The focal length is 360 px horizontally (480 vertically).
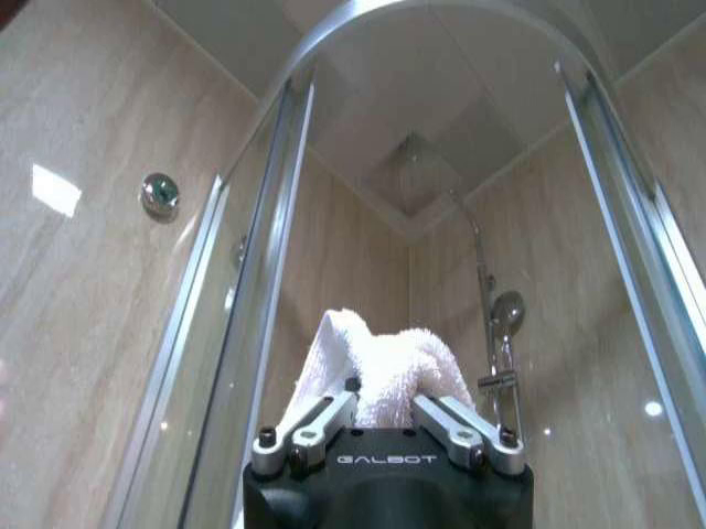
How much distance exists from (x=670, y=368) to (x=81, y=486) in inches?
37.37

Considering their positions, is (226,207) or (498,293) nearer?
(226,207)

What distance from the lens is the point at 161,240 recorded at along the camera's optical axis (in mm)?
902

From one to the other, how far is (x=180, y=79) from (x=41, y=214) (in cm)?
51.0

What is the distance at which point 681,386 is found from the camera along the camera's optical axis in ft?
1.468

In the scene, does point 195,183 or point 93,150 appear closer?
point 93,150

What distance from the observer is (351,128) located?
1320mm

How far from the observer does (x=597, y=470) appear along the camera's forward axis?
828 mm

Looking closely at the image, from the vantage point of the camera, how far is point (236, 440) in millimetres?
435

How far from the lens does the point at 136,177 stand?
2.987ft

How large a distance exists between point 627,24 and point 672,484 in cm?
91.8

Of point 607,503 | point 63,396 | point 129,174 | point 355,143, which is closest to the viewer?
point 63,396

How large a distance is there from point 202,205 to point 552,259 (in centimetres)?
105.5

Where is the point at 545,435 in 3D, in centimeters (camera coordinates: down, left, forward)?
(33.1, -49.8, 93.9)

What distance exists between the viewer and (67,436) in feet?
2.163

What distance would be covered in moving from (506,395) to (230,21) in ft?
3.899

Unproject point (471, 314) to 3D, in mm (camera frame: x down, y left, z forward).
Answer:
(121, -406, 1267)

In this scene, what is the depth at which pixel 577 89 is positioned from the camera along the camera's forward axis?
74.5 centimetres

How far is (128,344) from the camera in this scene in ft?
2.552

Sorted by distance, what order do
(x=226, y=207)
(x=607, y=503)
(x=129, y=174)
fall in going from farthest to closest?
(x=226, y=207)
(x=129, y=174)
(x=607, y=503)

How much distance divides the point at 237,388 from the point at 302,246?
77.9 cm

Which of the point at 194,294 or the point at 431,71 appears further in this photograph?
the point at 431,71

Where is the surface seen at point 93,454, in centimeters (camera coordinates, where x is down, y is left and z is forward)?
(26.6, 50.3, 67.6)
